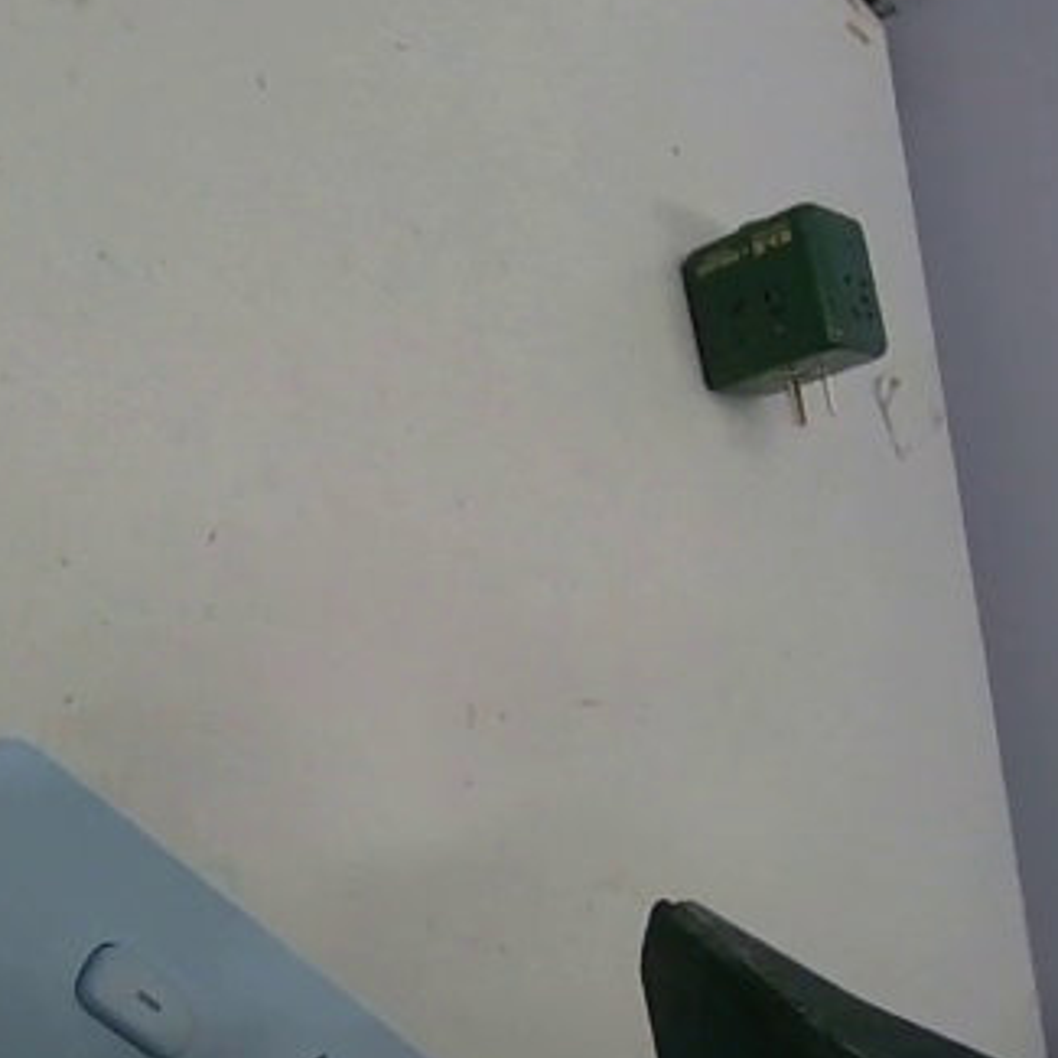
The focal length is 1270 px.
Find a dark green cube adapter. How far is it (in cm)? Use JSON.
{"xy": [782, 294], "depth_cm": 48.2}
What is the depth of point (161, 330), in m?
0.31
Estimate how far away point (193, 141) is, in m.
0.33
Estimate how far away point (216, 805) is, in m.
0.30
